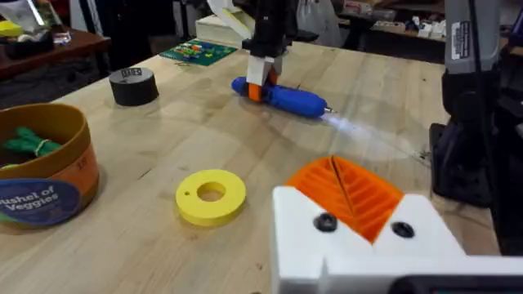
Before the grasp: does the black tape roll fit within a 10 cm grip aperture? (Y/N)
Y
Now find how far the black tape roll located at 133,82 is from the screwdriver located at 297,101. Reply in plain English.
The estimated distance from the black tape roll located at 133,82 to the screwdriver located at 297,101 is 31.5 cm.
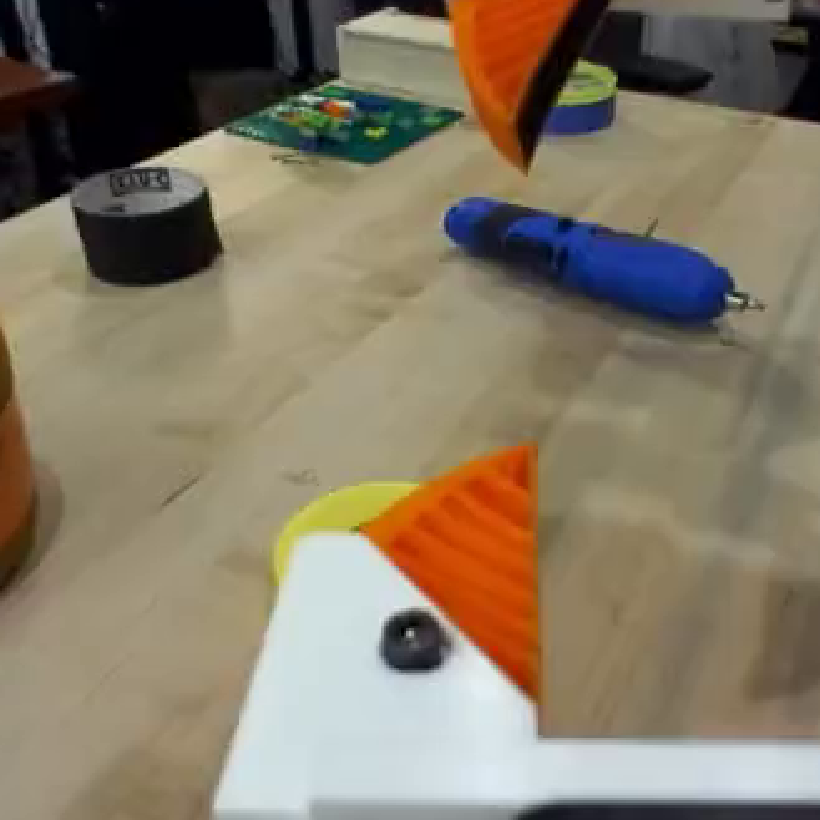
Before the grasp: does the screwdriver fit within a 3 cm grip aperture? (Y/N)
N
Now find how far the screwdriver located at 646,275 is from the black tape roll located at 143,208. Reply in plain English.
The estimated distance from the screwdriver located at 646,275 to the black tape roll located at 143,208 is 32.3 cm.
